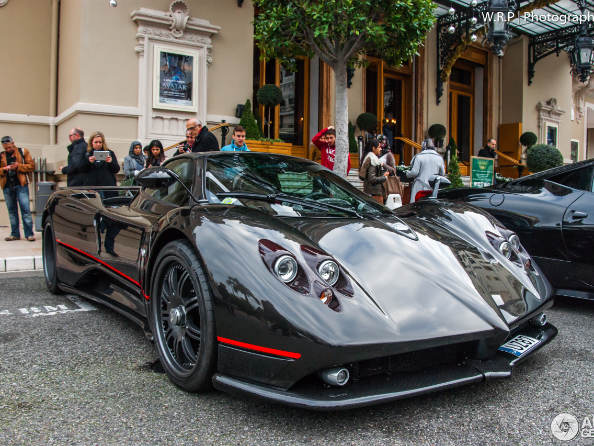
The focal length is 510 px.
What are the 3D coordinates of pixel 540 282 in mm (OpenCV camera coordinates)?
(1269, 312, 2693)

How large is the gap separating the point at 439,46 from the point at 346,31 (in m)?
8.70

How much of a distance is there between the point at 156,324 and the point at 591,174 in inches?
135

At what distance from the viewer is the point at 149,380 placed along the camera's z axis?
241 centimetres

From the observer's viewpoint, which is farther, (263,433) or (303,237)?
(303,237)

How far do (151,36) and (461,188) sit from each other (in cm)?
713

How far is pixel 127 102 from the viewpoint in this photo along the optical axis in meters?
9.39

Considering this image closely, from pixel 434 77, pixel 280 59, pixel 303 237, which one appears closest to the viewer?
pixel 303 237

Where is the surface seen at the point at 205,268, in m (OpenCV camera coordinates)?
(-0.38, 0.19, 2.13)

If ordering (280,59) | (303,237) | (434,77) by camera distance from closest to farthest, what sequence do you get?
(303,237) → (280,59) → (434,77)

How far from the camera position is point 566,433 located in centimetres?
192

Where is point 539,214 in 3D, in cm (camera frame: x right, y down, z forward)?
(187, -7, 399)

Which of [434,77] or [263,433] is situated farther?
[434,77]

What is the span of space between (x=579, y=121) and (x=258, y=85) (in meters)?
16.0

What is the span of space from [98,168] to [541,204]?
554 centimetres

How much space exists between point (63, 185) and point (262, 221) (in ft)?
27.7

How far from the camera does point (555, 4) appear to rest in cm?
1399

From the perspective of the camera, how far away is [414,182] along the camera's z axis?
7.92m

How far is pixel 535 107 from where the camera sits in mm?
17559

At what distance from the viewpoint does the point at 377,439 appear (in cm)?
184

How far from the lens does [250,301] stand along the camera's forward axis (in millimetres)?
1946

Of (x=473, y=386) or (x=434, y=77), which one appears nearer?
(x=473, y=386)

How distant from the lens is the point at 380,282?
7.05 feet
